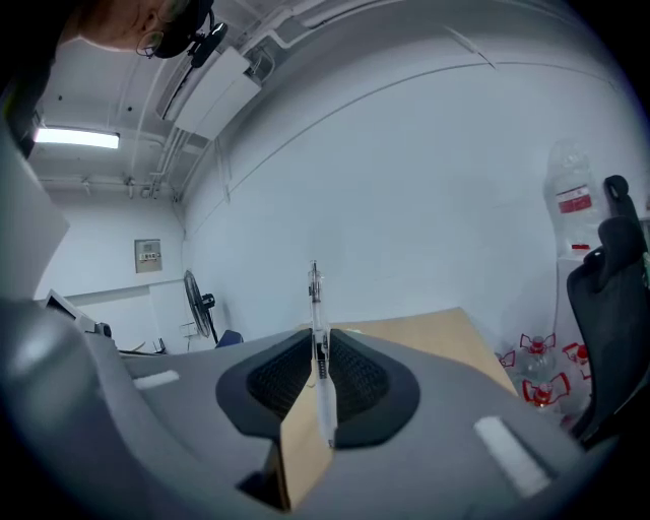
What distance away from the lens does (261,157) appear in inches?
49.18

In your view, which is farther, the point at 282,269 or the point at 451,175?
the point at 282,269

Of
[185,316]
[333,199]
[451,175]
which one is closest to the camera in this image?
[451,175]

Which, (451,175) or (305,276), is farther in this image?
(305,276)

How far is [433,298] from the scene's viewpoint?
26.21 inches

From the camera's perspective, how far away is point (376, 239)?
807mm

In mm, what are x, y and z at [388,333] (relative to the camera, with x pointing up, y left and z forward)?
(-365, -315, 633)

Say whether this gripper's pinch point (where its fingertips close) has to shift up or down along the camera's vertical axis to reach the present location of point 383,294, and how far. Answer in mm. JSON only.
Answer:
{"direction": "down", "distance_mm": 162}

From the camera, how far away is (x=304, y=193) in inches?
40.39

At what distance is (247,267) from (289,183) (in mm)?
862

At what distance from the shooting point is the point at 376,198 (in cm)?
79.4

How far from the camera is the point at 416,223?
698 mm

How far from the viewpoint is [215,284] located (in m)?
1.777

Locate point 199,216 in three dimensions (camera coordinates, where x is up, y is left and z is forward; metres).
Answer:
(0.589, 1.868, 1.988)

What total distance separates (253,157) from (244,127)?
642mm

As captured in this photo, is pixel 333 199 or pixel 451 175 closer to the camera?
pixel 451 175

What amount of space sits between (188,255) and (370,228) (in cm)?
310.8

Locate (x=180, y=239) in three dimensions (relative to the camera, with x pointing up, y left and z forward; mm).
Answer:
(301, 2680, 2335)

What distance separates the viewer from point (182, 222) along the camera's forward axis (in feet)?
7.866

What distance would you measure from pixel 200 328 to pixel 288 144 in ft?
7.148

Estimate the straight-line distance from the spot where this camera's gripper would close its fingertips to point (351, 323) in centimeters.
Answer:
87.0

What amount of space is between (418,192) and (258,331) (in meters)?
1.702

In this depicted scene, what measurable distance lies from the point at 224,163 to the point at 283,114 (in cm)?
102.0

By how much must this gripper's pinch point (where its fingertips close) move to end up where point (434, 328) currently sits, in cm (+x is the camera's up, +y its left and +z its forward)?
(-26.0, -49.0, 42.3)

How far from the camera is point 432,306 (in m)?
0.668

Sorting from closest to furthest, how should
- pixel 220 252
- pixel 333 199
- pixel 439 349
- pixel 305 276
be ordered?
pixel 439 349, pixel 333 199, pixel 305 276, pixel 220 252

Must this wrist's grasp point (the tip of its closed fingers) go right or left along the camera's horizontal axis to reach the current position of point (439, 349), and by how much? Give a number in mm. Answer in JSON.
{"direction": "right", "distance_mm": 416}
